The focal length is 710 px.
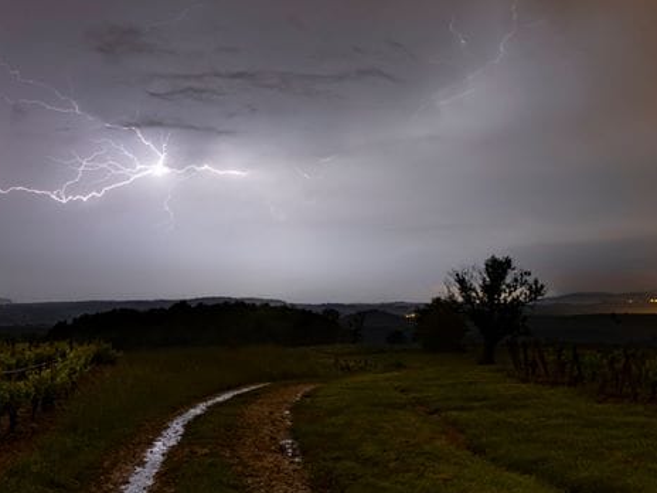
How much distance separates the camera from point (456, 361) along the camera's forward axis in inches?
2934

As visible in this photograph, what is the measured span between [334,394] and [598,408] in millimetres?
13898

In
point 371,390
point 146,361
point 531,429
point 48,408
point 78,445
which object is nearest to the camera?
point 78,445

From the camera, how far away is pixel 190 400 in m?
38.3

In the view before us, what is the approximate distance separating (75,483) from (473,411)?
63.2 feet

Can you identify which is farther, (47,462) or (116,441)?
(116,441)

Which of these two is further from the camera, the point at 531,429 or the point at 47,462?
the point at 531,429

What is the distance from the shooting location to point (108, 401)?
31813 mm

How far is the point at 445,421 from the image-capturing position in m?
30.1

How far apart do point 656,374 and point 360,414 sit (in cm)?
1411

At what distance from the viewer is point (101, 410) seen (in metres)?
29.5

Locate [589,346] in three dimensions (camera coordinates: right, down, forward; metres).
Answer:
(27.11, 10.87, 80.97)

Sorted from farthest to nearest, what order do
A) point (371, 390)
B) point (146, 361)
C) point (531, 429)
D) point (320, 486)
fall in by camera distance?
1. point (146, 361)
2. point (371, 390)
3. point (531, 429)
4. point (320, 486)

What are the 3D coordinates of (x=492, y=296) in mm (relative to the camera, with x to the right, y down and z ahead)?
(16717, 5533, 78806)

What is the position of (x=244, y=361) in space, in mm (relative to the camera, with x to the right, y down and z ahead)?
(-7109, 9711, 58610)

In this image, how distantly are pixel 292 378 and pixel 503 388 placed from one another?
20.1 metres

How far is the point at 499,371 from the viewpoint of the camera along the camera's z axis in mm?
55938

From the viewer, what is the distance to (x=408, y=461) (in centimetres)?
2126

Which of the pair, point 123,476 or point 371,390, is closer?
point 123,476

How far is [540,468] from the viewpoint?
20.8 m

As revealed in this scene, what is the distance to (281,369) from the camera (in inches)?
2334

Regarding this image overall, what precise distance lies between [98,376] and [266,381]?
1369cm

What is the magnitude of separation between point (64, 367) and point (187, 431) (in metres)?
10.9
